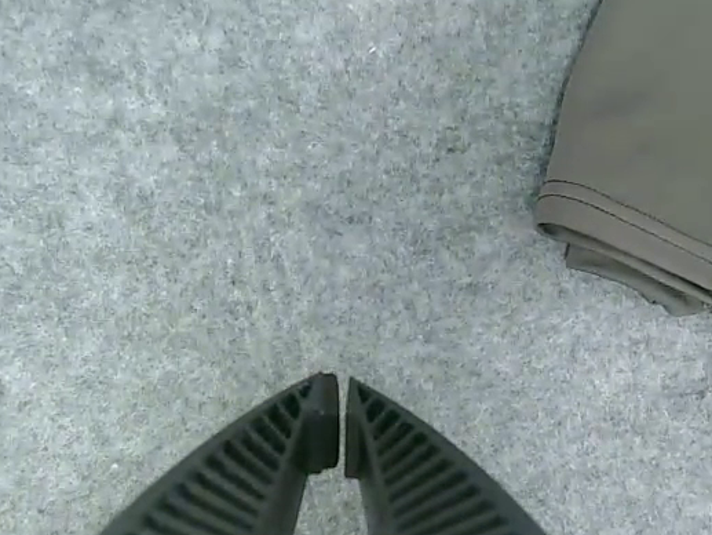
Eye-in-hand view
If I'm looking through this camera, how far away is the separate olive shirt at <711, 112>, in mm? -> Maybe 270 mm.
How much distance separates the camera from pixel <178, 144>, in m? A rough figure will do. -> 0.26 m from the camera.
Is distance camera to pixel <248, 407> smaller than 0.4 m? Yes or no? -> Yes
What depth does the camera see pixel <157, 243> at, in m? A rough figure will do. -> Pixel <157, 243> sits about 0.26 m away.
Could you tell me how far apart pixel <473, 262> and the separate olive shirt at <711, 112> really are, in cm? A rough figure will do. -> Close to 12 cm.
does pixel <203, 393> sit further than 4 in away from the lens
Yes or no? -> Yes
